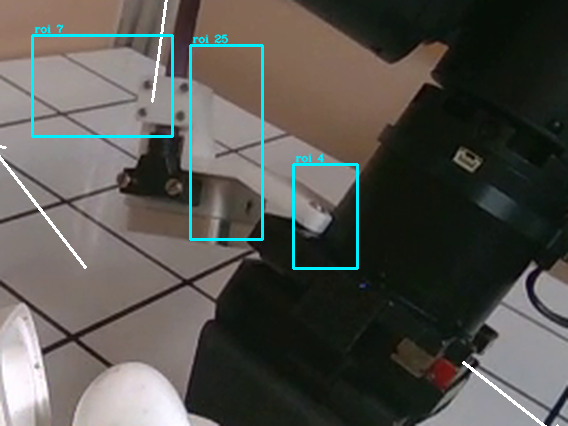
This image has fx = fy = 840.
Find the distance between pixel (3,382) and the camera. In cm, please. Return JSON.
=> {"answer_cm": 7.3}
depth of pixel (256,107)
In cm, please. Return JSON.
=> {"answer_cm": 86.1}
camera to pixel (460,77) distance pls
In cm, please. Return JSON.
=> {"answer_cm": 24.9}
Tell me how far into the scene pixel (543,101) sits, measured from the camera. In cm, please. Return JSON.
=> {"answer_cm": 23.8}
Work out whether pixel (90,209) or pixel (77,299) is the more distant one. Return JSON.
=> {"answer": "pixel (90,209)"}
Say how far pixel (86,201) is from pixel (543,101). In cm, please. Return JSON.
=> {"answer_cm": 35.4}
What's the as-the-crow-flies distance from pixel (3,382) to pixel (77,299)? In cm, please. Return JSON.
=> {"answer_cm": 37.2}
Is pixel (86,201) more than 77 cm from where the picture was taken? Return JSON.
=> {"answer": false}
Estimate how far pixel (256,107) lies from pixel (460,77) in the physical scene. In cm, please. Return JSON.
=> {"answer_cm": 62.0}
